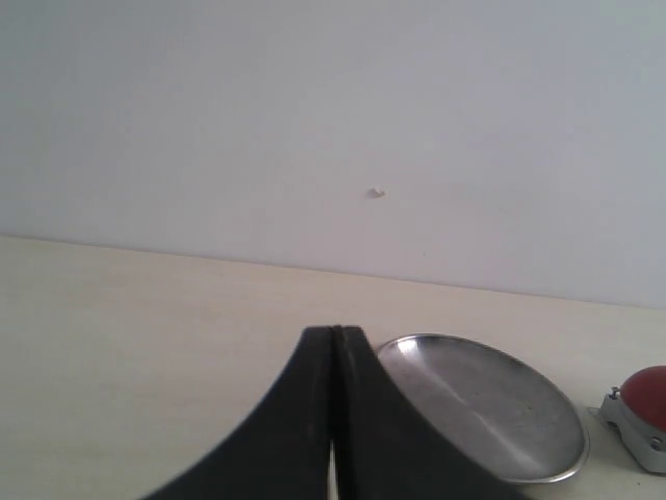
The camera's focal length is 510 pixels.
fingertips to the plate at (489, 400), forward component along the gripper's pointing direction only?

~307 mm

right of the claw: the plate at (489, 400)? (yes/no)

yes

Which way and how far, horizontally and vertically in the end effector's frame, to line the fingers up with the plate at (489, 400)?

151 mm to the right and 259 mm down

